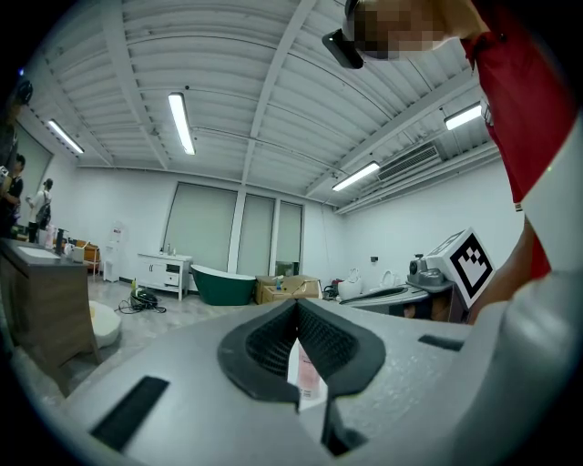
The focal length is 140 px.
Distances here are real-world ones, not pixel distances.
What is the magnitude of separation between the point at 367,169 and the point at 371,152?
15.34 inches

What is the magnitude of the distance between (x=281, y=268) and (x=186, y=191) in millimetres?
3301

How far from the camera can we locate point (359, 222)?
163.52 inches

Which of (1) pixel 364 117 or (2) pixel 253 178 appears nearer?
(1) pixel 364 117

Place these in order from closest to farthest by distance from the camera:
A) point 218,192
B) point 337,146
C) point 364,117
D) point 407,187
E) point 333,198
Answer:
point 364,117 < point 337,146 < point 407,187 < point 218,192 < point 333,198

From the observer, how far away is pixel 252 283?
269.9cm

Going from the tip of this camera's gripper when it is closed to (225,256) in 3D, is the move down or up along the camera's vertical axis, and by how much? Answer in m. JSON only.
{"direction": "down", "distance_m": 0.544}

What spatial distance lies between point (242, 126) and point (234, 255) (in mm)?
2730

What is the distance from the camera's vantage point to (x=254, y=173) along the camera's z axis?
3.259 metres

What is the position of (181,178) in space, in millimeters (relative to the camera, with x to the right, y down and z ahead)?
(-2958, -1431, 2937)

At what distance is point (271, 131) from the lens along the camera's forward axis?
202.1cm

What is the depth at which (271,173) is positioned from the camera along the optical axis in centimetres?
326.3

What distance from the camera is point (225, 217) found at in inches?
132.17

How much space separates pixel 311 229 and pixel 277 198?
1.375 m

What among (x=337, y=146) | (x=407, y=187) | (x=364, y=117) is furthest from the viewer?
(x=407, y=187)

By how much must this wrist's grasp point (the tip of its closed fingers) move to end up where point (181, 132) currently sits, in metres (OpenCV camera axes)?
(-1.670, -1.554, 1.332)

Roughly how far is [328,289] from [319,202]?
2.844 meters

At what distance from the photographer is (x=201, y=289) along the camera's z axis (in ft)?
7.291

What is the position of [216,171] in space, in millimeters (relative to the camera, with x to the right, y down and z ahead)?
(-1949, -1555, 3072)

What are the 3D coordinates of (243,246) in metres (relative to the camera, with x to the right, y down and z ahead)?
(-1.257, 0.352, 3.383)

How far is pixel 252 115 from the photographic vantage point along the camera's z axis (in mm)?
1691

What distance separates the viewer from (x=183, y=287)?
2.311 metres

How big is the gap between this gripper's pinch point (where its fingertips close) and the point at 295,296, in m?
2.097

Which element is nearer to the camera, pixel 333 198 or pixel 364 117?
pixel 364 117

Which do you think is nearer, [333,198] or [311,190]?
[311,190]

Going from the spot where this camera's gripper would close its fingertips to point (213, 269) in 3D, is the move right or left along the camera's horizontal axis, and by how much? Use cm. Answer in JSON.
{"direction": "left", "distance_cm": 174.8}

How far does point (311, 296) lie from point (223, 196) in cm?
323.6
